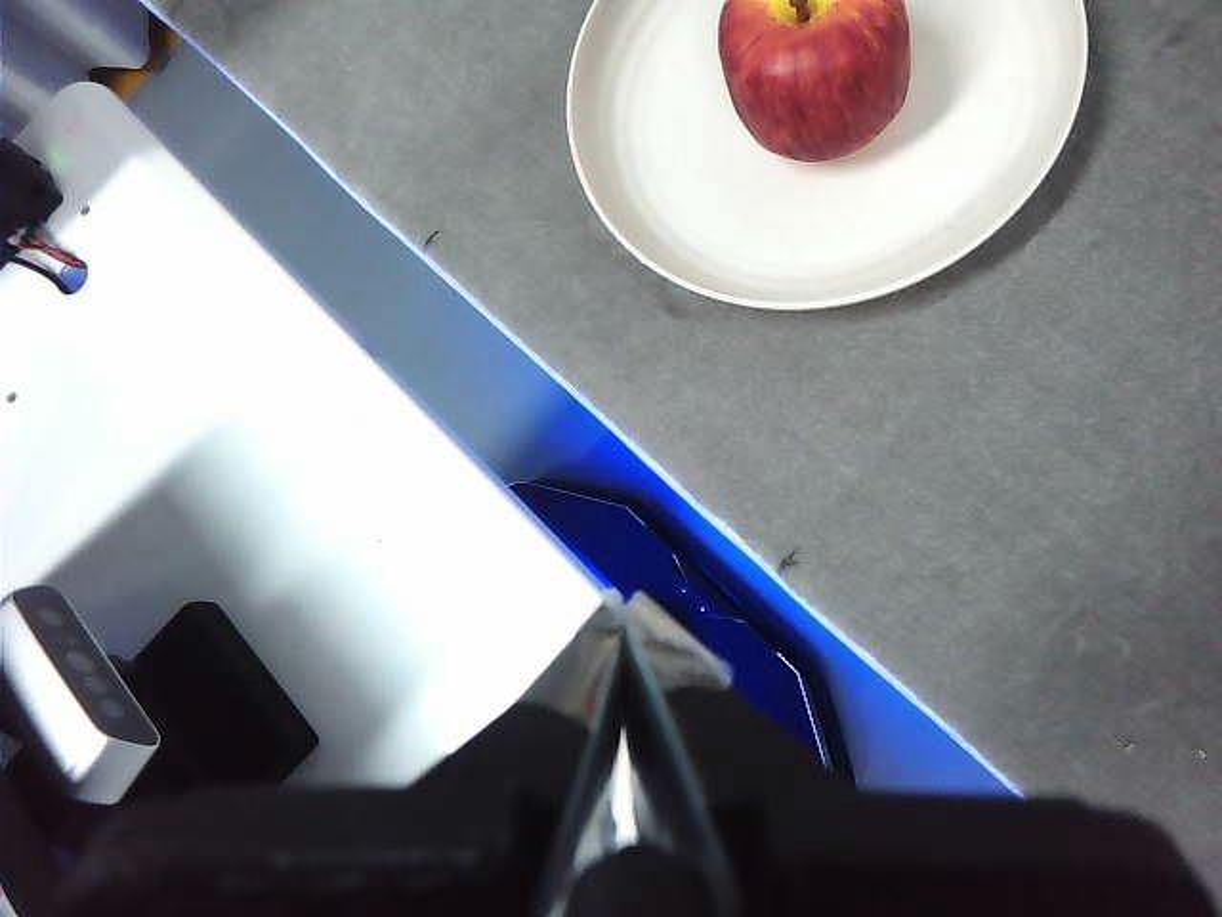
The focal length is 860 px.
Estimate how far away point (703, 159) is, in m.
0.374
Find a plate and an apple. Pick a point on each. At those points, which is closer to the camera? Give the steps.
Plate: pixel (726, 190), depth ~ 36.9 cm
Apple: pixel (816, 71), depth ~ 30.2 cm
Comparison: 30.2 < 36.9
Closer: apple
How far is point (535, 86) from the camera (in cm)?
40.5
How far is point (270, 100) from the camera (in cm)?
44.1
